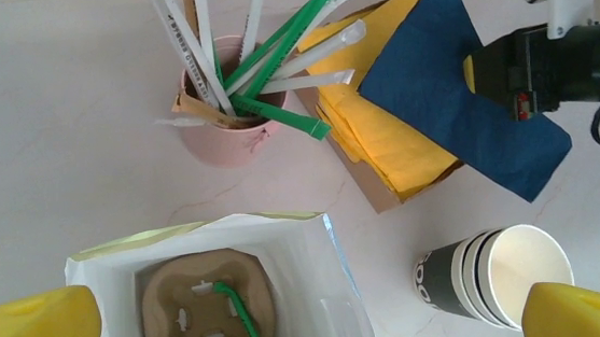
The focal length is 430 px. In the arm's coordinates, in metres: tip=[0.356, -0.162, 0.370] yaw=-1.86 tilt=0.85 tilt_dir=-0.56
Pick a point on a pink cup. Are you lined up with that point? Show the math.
Pink cup: at (218, 146)
Spot straight below the gripper: (206, 309)
Gap right in the image ≈ -0.004 m
Gap up in the image ≈ 0.143 m
Image right, in the arm's axes = (cos(yaw), sin(yaw)) = (cos(-1.86), sin(-1.86)) = (-0.285, -0.958)
Image up, in the arm's axes = (-sin(yaw), cos(yaw)) = (0.958, -0.285)
Move = gap right · image right + gap up · image up = -0.004 · (-0.285, -0.958) + 0.143 · (0.958, -0.285) = (0.138, -0.037) m
Target = tip + move = (0.356, -0.162) + (0.138, -0.037) = (0.494, -0.199) m
Length of the move = √(0.138² + (-0.037)²) = 0.143 m
Lined up (within 0.02 m)? 0.143 ≥ 0.02, so no
